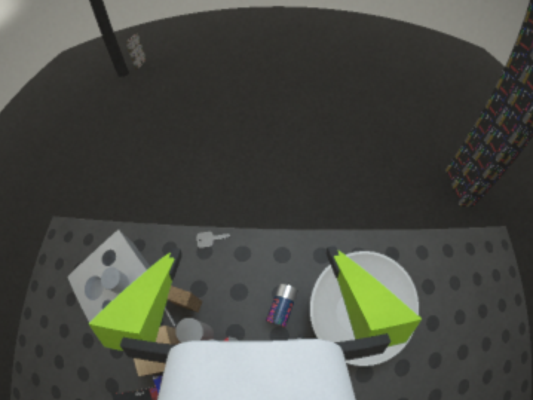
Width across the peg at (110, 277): 2.9 centimetres
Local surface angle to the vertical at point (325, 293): 46°
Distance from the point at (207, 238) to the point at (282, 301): 14.5 centimetres
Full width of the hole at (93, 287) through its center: 3.5 centimetres
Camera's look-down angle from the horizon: 56°
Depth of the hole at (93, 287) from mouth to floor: 1.3 centimetres
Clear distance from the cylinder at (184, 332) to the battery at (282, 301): 6.8 centimetres
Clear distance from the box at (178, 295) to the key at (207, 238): 7.3 centimetres
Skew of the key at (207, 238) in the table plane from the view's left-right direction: 11°
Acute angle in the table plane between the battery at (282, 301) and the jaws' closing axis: 68°
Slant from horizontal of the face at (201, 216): 0°
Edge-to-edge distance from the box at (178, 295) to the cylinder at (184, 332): 1.5 centimetres
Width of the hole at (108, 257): 2.6 centimetres
